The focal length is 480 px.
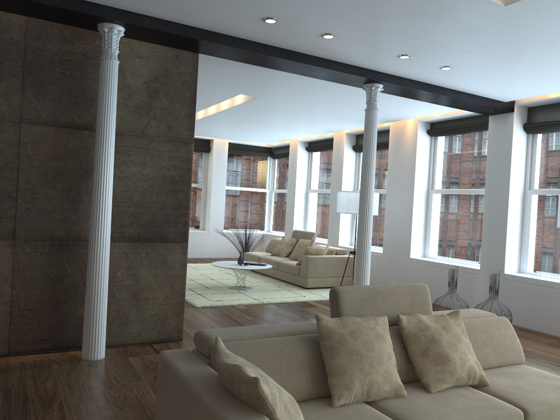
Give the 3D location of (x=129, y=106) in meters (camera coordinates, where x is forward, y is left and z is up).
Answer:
(4.56, 1.42, 0.97)

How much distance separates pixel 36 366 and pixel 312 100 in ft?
16.3

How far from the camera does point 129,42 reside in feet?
14.9

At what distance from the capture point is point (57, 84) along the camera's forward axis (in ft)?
13.9

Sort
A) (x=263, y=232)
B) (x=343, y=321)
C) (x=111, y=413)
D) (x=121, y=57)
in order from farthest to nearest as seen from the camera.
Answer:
(x=263, y=232) → (x=121, y=57) → (x=111, y=413) → (x=343, y=321)

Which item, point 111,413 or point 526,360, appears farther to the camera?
point 526,360

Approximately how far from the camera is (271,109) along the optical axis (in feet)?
26.2

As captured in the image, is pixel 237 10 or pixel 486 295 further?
pixel 486 295

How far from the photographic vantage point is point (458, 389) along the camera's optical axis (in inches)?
114

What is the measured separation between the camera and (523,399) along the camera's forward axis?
111 inches

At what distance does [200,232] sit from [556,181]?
8042 mm

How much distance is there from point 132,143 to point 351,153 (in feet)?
20.5

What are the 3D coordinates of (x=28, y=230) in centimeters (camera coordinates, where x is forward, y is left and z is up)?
(418, 217, -18)

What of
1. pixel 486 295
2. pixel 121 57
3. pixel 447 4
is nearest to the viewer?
pixel 447 4

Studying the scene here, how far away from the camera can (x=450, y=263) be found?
24.8 ft

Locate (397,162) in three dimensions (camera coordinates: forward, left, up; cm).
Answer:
(860, -208, 85)

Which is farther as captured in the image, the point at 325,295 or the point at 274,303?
the point at 325,295

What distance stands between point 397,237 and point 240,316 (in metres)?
3.62

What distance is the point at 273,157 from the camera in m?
13.1

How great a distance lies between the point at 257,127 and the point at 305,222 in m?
2.91

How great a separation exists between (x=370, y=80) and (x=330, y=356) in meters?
3.68

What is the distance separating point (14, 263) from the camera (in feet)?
13.6

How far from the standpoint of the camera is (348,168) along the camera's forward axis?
10059 millimetres
